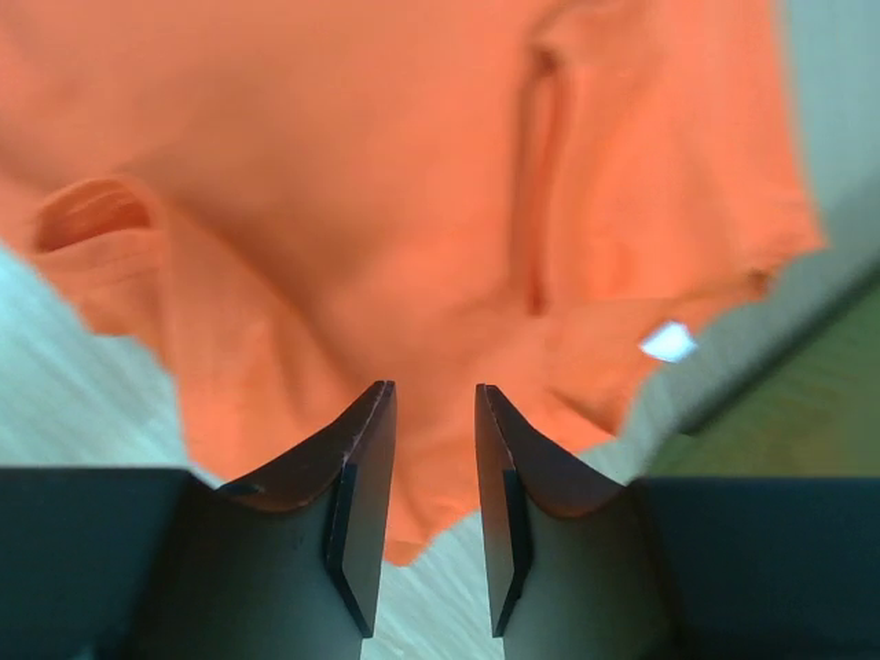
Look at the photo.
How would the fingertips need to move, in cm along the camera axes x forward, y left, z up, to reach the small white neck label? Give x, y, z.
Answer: (15.6, -13.3, 1.0)
